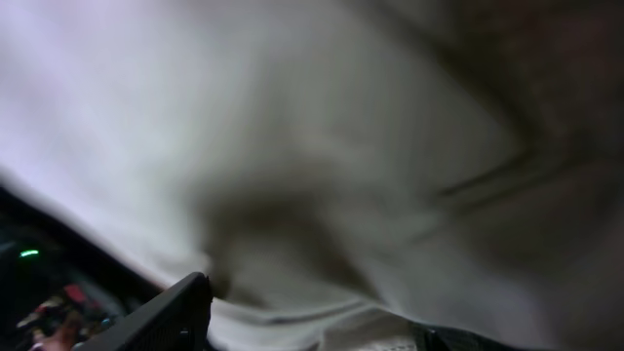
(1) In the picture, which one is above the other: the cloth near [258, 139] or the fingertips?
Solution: the cloth near [258, 139]
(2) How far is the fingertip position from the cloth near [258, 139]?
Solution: about 0.047 metres
